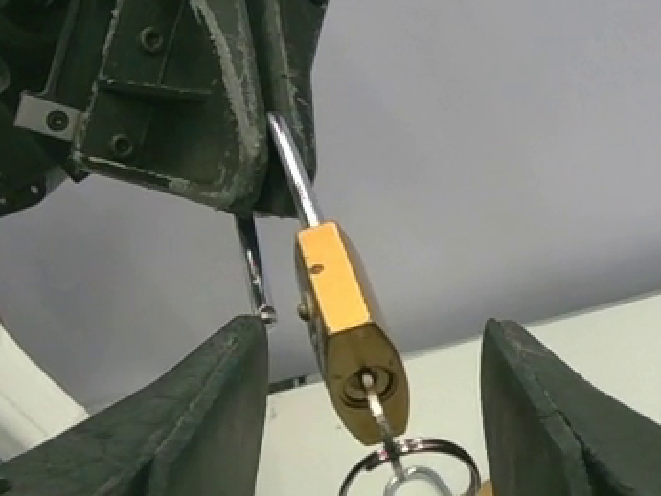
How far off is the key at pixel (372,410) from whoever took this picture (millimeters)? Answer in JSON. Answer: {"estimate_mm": 132}
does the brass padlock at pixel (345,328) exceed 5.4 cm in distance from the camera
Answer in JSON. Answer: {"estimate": true}
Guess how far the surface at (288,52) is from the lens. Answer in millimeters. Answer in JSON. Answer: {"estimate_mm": 206}
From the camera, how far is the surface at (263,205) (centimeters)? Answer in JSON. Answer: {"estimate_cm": 17.6}
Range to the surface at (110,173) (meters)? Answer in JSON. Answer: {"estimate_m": 0.222}
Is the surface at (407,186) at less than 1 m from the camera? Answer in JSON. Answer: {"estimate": true}
